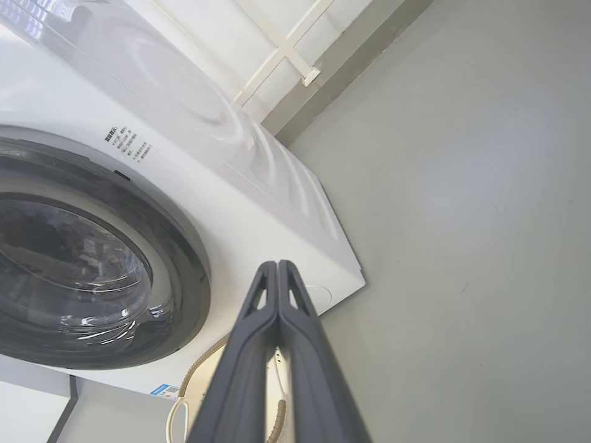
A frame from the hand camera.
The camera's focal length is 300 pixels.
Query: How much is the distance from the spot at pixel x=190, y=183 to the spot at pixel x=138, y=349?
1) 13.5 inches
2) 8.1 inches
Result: 1
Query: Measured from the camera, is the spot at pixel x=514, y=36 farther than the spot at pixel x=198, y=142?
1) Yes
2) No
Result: 1
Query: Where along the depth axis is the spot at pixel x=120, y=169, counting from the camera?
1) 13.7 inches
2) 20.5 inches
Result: 1
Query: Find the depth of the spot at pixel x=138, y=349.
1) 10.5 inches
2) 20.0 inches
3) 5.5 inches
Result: 2
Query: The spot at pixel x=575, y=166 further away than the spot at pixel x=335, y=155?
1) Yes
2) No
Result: 2
